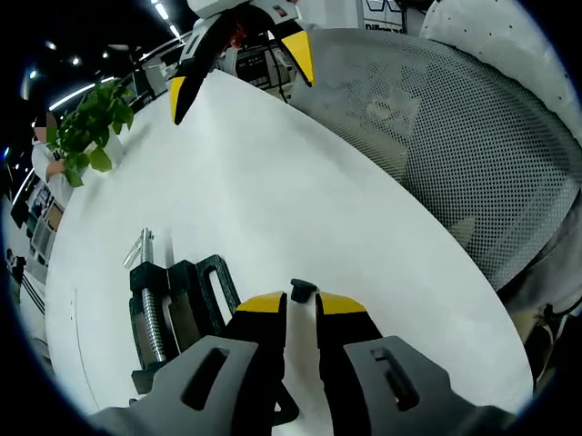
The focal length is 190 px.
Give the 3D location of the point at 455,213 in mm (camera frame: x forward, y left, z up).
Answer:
(154, -166, -1)

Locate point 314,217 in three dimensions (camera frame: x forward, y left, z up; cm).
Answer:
(17.5, -1.4, -0.5)

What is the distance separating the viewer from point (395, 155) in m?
0.199

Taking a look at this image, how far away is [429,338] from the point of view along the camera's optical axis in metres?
0.094

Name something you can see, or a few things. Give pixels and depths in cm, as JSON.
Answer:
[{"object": "stopper", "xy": [302, 291], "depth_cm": 12.6}]

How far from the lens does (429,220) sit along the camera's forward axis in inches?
6.07

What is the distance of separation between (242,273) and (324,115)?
0.817 feet

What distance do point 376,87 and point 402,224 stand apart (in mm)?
169

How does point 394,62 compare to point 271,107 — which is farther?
point 271,107

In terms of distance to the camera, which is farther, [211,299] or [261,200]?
[261,200]

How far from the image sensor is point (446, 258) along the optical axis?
0.129 metres

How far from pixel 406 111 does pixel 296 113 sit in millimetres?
199

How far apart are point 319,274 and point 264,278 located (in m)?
0.044

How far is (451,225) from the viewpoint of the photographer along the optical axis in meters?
0.161

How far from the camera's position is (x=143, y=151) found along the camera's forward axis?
37.1cm

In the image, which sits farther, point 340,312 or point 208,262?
point 208,262

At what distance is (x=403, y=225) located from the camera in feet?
0.513

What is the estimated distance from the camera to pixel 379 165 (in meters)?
0.221
